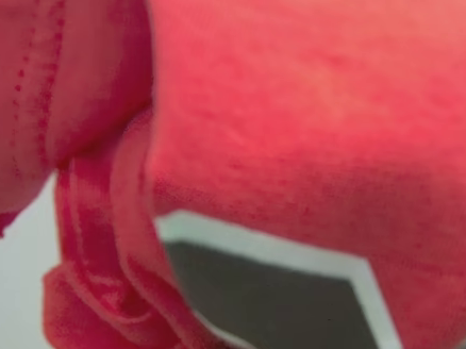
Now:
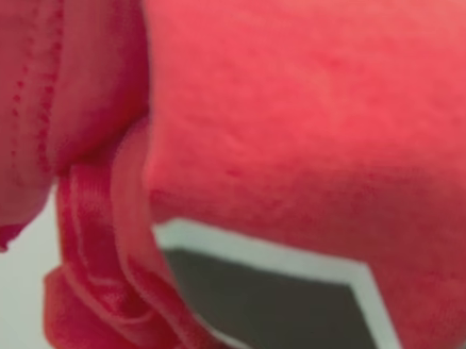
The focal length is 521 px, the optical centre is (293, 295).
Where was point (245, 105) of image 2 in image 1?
moved
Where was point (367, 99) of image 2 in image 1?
moved
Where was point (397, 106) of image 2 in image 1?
moved
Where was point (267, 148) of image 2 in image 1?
moved
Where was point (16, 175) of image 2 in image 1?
on the gripper
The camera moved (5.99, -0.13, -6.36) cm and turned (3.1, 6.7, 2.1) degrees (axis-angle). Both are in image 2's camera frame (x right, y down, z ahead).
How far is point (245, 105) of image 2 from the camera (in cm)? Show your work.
In image 1: it moved, so can't triangulate
Depth ≈ 6.2 cm
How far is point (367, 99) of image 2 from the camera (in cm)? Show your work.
In image 1: it moved, so can't triangulate
Depth ≈ 6.4 cm
